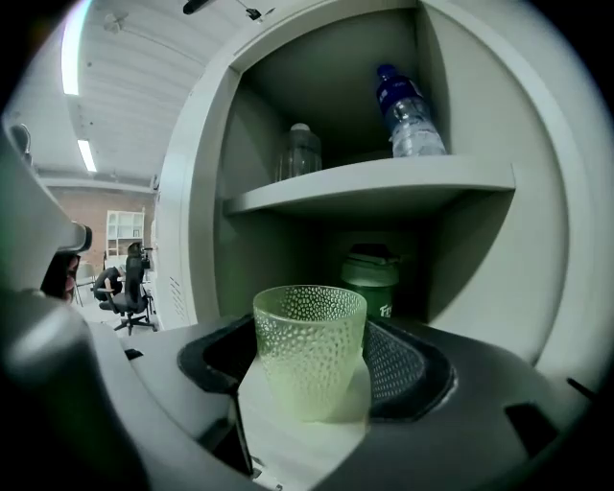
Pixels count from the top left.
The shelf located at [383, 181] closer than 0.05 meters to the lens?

No.

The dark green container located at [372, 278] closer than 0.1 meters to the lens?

No.

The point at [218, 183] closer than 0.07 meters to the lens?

No.

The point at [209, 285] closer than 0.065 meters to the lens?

No.

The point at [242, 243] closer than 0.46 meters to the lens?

Yes.

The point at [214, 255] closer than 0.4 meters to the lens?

Yes.

